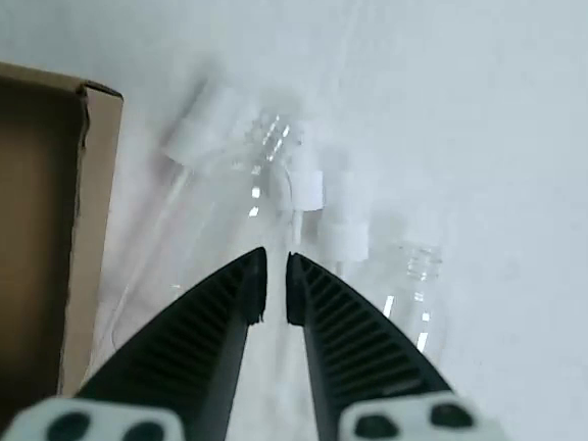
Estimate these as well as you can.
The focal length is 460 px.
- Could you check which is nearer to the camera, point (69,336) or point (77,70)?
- Point (69,336).
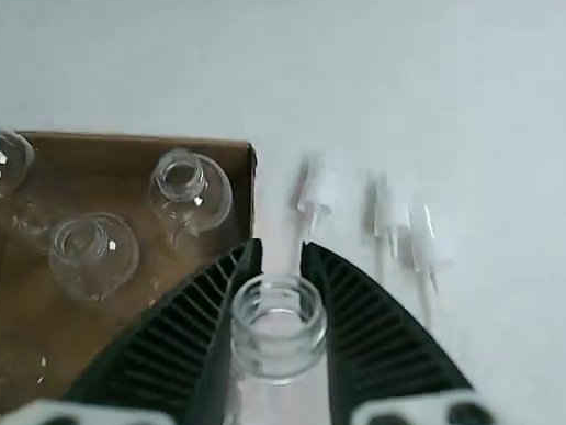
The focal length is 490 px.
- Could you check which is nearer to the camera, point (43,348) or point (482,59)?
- Point (43,348).
